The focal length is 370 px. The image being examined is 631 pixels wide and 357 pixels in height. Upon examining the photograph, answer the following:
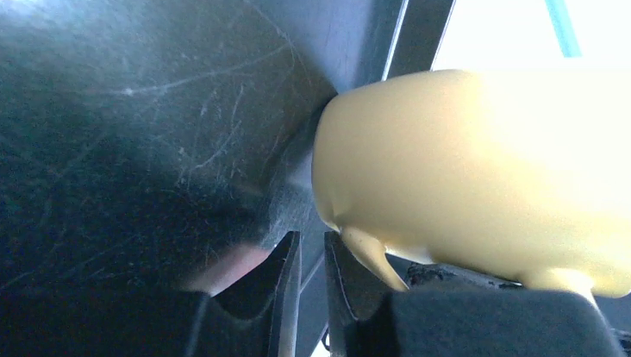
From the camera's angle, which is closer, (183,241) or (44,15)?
(44,15)

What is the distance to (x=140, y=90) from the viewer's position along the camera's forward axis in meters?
0.060

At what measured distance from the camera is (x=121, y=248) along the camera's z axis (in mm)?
70

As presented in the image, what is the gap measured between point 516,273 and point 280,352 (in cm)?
8.1

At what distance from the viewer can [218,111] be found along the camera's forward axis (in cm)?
8.3

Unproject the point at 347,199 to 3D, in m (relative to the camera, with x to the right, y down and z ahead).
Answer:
(0.011, 0.007, 0.126)

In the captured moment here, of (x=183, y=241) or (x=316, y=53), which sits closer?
(x=183, y=241)

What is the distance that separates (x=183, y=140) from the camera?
0.075 meters

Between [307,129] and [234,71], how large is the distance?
61mm

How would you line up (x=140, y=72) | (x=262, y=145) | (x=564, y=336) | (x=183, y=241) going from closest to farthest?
1. (x=564, y=336)
2. (x=140, y=72)
3. (x=183, y=241)
4. (x=262, y=145)

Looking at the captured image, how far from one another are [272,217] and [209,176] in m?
0.056

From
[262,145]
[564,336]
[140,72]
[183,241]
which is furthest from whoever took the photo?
[262,145]

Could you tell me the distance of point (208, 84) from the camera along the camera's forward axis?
0.076m

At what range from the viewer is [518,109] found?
101 mm

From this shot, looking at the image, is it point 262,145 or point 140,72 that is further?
point 262,145

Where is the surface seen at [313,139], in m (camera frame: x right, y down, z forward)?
(-0.001, -0.016, 0.153)

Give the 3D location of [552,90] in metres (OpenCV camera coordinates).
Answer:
(0.064, -0.024, 0.099)

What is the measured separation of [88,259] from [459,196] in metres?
0.093

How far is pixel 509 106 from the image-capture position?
0.102 metres

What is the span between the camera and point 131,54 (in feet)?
0.184

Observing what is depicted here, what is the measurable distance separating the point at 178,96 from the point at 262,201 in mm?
62

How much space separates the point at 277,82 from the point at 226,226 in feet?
0.143

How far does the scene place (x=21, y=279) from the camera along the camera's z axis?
0.053 m
